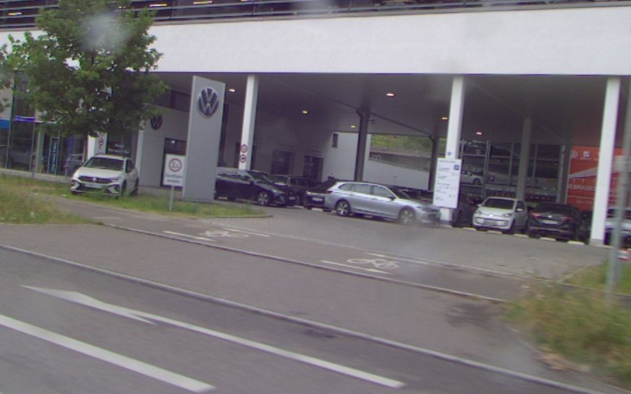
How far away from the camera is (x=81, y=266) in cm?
1059

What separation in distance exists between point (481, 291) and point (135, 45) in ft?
62.3

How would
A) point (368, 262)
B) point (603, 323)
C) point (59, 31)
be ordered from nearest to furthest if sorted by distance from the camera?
1. point (603, 323)
2. point (368, 262)
3. point (59, 31)

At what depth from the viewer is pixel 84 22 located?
2527 cm

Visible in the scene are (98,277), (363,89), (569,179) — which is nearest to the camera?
(98,277)

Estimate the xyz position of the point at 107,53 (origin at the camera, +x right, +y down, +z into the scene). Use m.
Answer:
(-7.98, -5.29, 25.47)

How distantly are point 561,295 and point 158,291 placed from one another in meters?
5.69

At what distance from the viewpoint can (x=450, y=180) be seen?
2782cm

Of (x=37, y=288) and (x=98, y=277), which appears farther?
(x=98, y=277)

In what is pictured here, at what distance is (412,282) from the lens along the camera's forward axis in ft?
38.7

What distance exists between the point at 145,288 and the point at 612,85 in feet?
68.8

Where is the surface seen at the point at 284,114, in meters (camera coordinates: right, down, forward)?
(-2.39, -6.05, 50.74)

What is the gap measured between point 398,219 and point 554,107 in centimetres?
1228

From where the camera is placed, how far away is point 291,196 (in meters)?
29.8

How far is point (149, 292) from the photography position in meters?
9.34

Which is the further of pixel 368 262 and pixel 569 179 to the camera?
pixel 569 179

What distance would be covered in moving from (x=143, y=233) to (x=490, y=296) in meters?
7.56

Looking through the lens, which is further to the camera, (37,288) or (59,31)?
(59,31)

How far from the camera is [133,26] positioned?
2530 cm

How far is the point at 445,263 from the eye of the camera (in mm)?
14994

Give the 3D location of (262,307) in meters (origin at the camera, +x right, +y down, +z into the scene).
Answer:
(-0.74, 1.43, 9.12)

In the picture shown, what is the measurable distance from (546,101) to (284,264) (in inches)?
932

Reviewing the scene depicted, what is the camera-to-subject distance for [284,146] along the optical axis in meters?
54.6
